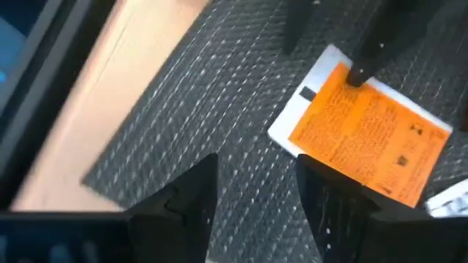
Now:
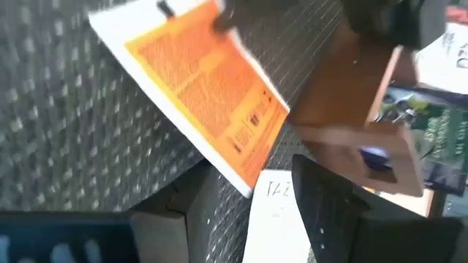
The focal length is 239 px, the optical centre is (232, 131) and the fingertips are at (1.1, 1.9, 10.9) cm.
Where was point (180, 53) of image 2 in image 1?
[325, 126]
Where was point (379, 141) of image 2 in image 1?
out of view
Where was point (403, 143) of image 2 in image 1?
out of view
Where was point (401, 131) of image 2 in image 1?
out of view
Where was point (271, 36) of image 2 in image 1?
[407, 61]
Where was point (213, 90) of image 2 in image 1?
[357, 148]
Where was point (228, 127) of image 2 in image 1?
[375, 174]
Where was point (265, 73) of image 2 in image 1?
[411, 100]
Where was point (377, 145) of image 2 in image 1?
out of view
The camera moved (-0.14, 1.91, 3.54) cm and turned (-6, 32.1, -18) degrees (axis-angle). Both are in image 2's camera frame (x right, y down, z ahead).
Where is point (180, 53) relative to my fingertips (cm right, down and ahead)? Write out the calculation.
Match in image 1: (325, 126)
Lens distortion: small
With the camera's turn undone = (325, 126) rotated by (6, -32.1, 18) degrees = (189, 108)
Disparity in y = 108 − 53 = 55 px
Pixels from centre = 108 − 131 = -23 px
Depth = (focal length × move down − pixels from centre × move ahead) ÷ disparity = (239 × 1.91 − (-23) × 3.54) ÷ 55 = (456.49 − (-81.42)) ÷ 55 = 537.91 ÷ 55 = 9.8 cm
Right of the camera = (x − centre x) × depth ÷ focal length = (180 − 232) × 9.8 ÷ 239 = -2.1 cm
Down from the camera = (y − centre y) × depth ÷ focal length = (53 − 131) × 9.8 ÷ 239 = -3.2 cm
From the fingertips = (right, down, depth) − fingertips = (-2.1, -3.2, 9.8) − (1.1, 1.9, 10.9) = (-3.2, -5.1, -1.1) cm
If I closed now, would that point be between the fingertips? no
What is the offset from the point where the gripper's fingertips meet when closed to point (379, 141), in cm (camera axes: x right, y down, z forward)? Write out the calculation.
Match in image 1: out of view, so can't triangulate
Depth ≈ 12.5 cm
Right of the camera = (x − centre x) × depth ÷ focal length = (379 − 232) × 12.5 ÷ 239 = 7.7 cm
Down from the camera = (y − centre y) × depth ÷ focal length = (141 − 131) × 12.5 ÷ 239 = 0.5 cm
From the fingertips = (right, down, depth) − fingertips = (7.7, 0.5, 12.5) − (1.1, 1.9, 10.9) = (6.6, -1.4, 1.6) cm
If I closed now, would that point be between the fingertips? no
